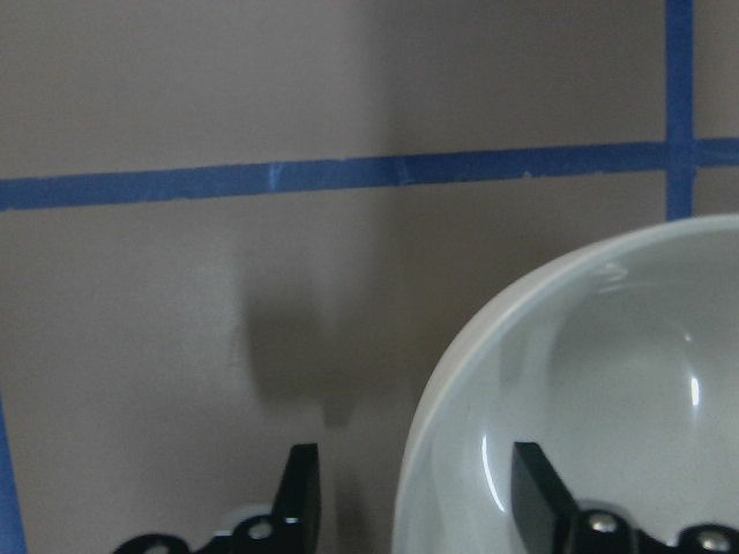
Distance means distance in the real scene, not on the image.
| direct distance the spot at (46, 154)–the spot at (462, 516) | 180 millimeters. |
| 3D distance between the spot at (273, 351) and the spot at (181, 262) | 43 millimeters. |
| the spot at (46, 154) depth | 172 millimeters. |
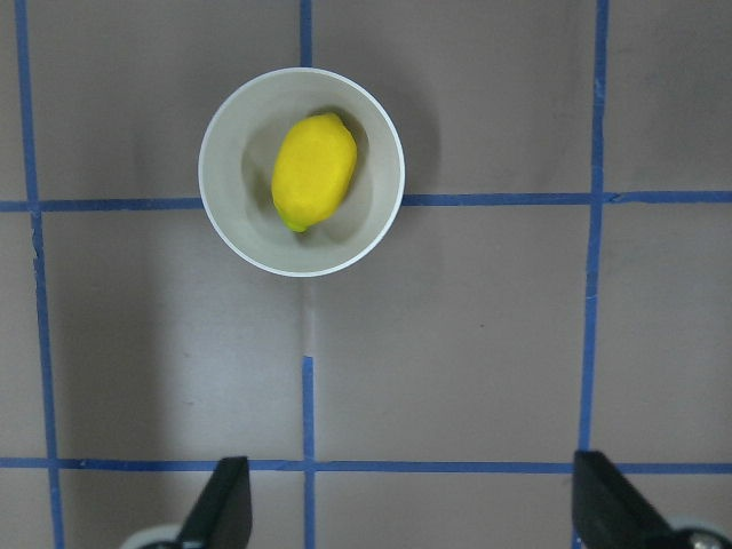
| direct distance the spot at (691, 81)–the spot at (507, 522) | 411 millimeters. |
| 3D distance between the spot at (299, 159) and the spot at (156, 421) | 276 millimeters. |
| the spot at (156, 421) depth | 485 millimeters. |
